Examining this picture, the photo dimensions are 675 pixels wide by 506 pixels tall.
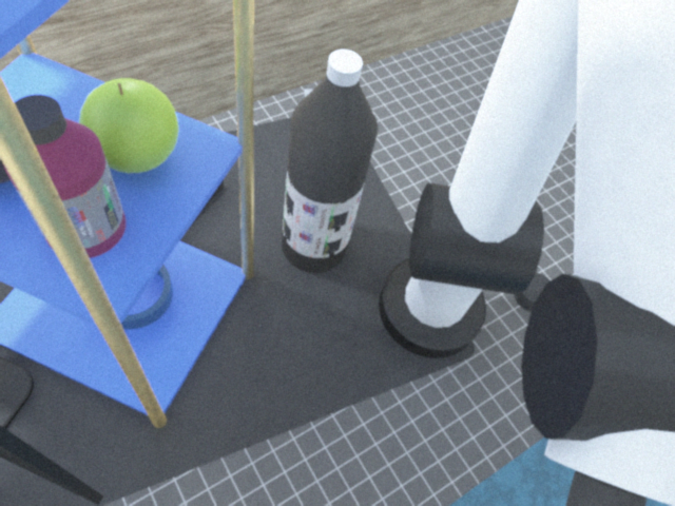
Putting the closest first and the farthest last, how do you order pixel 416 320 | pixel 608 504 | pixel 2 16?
pixel 2 16, pixel 608 504, pixel 416 320

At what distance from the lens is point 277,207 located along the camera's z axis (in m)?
0.80

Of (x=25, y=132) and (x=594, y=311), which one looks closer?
(x=25, y=132)

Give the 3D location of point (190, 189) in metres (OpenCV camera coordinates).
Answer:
(-0.125, -0.054, 0.488)

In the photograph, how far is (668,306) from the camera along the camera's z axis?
316mm

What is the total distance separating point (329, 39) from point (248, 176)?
81.6 cm

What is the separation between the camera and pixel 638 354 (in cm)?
30.5

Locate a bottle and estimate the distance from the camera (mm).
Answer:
(327, 167), 567 mm

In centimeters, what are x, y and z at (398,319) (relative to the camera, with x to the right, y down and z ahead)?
(7.3, 8.1, 69.2)

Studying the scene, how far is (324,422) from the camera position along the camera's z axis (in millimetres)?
652

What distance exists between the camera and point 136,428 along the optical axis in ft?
2.04

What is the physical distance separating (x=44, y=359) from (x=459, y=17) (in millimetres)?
1261

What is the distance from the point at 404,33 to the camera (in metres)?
1.39

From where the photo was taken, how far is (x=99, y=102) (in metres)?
0.44

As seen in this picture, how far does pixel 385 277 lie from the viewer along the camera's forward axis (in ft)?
2.50

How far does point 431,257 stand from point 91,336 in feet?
1.32

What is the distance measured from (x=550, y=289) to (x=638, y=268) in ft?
0.20

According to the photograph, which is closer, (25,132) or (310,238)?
(25,132)
